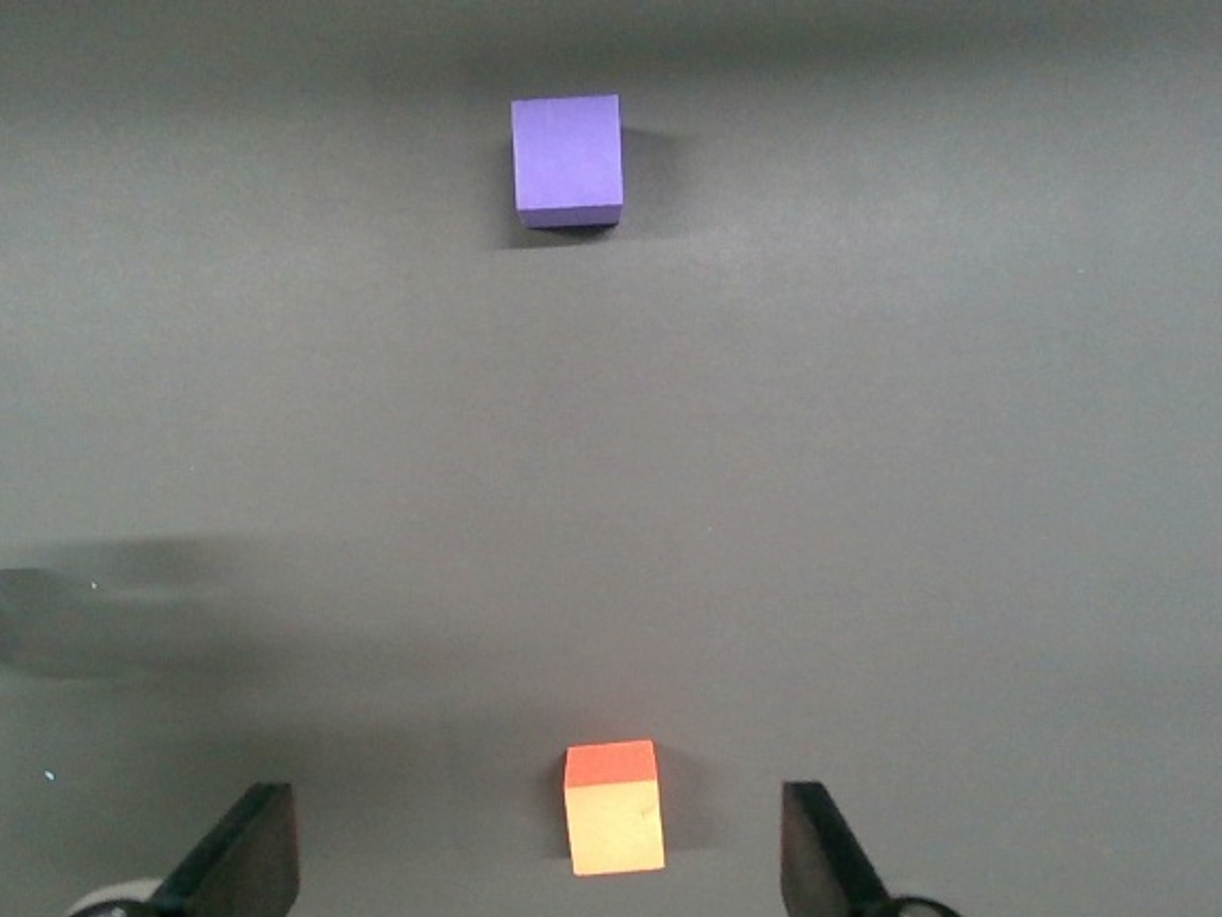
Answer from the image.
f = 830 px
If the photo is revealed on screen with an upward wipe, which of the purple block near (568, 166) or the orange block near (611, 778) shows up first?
the orange block
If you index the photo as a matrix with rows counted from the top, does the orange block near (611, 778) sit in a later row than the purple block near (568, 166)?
yes
